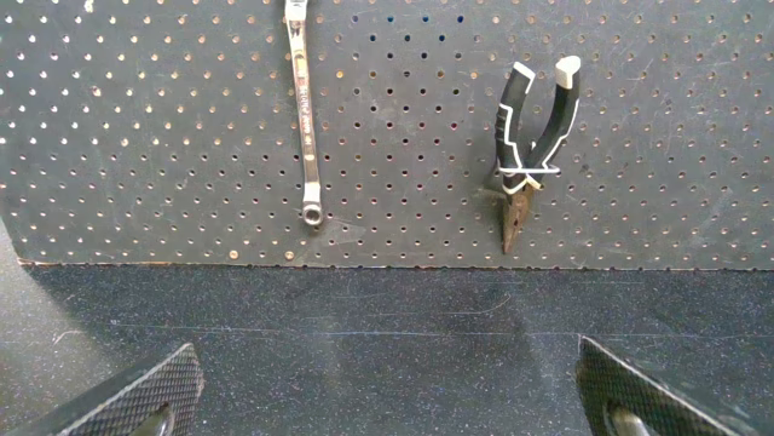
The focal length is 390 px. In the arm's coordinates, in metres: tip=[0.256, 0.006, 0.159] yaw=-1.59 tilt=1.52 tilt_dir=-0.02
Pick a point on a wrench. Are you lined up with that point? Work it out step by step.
Wrench: pixel (306, 115)
Going straight down, the gripper lands: below the image
Offset right in the image ≈ -0.070 m
Offset up in the image ≈ 0.232 m
Image right, in the arm's axes = (cos(yaw), sin(yaw)) = (cos(-1.59), sin(-1.59)) = (-0.019, -1.000)
Image up, in the arm's axes = (-sin(yaw), cos(yaw)) = (1.000, -0.019)
Move = offset right × image right + offset up × image up = -0.070 × (-0.019, -1.000) + 0.232 × (1.000, -0.019) = (0.233, 0.066) m
Goal = tip + move = (0.256, 0.006) + (0.233, 0.066) = (0.489, 0.072) m
Distance to move = √(0.233² + 0.066²) = 0.242 m
Lined up (within 0.02 m)? 0.242 ≥ 0.02, so no
